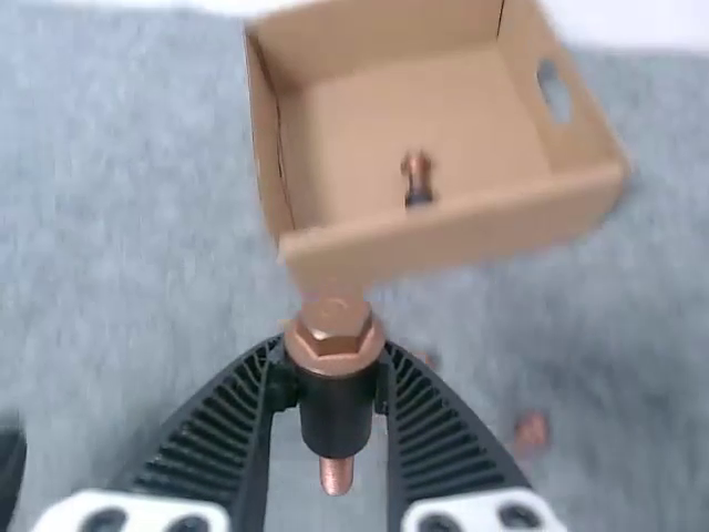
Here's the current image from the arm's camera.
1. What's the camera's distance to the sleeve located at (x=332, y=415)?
approx. 4.7 inches
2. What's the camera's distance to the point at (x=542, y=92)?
approx. 13.7 inches
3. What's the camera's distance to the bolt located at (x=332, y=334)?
approx. 4.3 inches
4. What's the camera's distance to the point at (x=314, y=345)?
approx. 4.3 inches
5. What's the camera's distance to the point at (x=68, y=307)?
approx. 13.2 inches
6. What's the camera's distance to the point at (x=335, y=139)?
approx. 14.9 inches
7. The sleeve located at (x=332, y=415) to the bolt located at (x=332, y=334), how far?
approx. 1.0 inches
